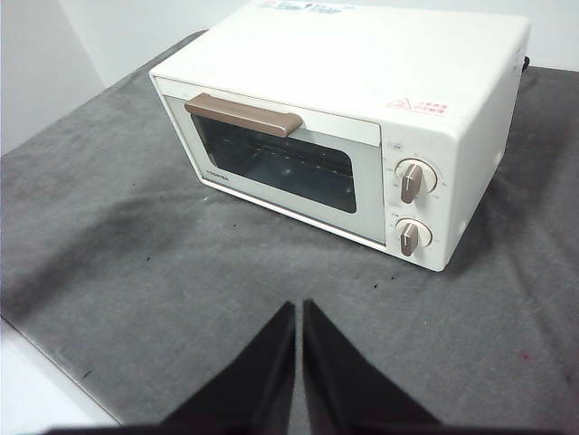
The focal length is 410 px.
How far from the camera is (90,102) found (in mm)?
892

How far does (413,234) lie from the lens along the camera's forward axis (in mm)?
394

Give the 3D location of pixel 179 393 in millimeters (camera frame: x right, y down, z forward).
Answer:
(-118, 179, 414)

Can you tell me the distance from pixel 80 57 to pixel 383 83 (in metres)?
1.48

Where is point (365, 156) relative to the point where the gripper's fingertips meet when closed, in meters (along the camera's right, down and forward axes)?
(0.063, -0.085, 0.251)

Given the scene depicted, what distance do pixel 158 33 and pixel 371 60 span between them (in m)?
1.02

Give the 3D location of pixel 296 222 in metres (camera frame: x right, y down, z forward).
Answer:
(-0.001, 0.008, 0.549)

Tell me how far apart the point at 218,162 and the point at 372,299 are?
0.935 feet

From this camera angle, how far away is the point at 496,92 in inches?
13.93

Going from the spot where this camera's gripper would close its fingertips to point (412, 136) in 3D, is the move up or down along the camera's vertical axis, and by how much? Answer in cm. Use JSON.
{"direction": "up", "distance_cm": 9.3}

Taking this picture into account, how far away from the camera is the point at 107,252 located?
57.0 cm

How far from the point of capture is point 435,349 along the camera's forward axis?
0.40 meters

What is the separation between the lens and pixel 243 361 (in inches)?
3.40

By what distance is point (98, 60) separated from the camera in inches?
58.82

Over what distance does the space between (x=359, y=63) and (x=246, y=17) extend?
0.21 m

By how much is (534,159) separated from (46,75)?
4.954ft

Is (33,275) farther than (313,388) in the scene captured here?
Yes

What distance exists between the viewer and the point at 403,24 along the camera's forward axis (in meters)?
0.44

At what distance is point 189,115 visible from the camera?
20.14 inches

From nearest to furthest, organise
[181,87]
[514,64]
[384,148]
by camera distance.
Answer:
[384,148] < [514,64] < [181,87]

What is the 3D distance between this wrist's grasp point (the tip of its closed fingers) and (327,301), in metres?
0.34

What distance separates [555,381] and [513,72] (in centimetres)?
28.7

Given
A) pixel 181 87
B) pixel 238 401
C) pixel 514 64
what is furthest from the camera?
pixel 181 87

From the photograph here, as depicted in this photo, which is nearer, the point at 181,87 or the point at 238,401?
the point at 238,401

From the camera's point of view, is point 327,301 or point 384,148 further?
point 327,301

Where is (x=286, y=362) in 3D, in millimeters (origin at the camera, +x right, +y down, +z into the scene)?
(-2, 35, 97)

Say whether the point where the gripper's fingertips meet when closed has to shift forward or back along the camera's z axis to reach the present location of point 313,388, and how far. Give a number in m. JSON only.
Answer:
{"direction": "back", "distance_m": 0.020}
